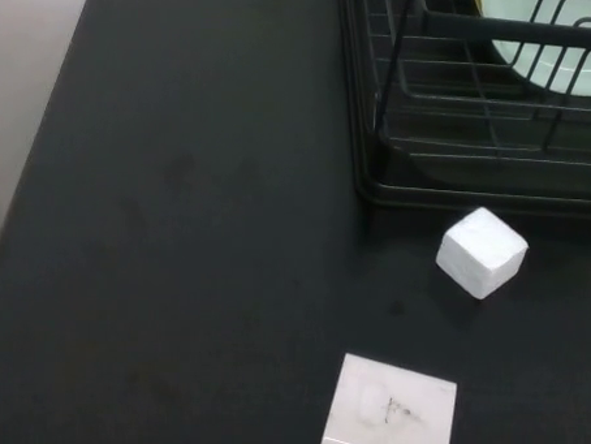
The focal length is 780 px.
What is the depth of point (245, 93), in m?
0.56
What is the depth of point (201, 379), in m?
0.38
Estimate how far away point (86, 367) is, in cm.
36.9
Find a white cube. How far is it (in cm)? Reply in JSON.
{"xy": [482, 253], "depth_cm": 43.7}
